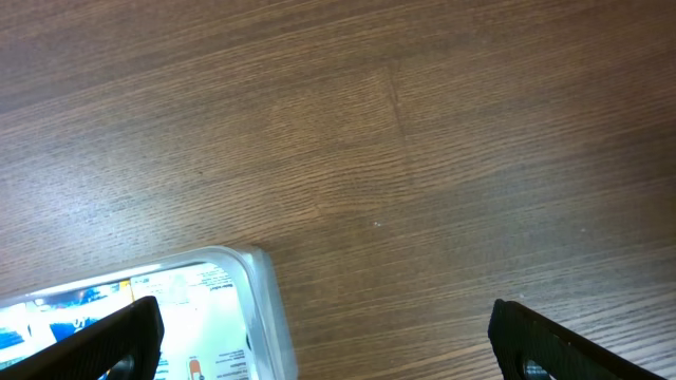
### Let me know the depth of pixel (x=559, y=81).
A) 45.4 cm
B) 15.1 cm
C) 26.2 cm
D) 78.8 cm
C) 26.2 cm

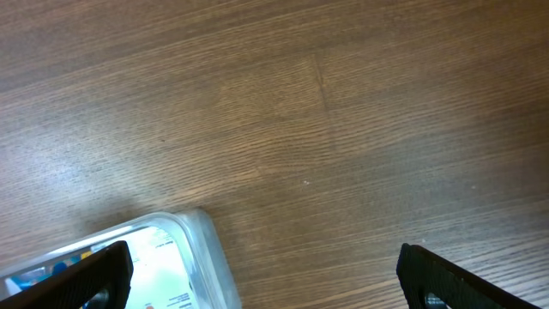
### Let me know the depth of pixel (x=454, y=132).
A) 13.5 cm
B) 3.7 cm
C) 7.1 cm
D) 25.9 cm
D) 25.9 cm

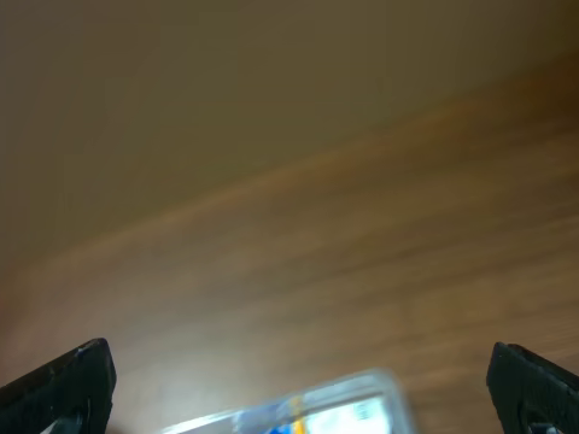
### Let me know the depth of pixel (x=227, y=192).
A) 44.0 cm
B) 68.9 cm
B) 68.9 cm

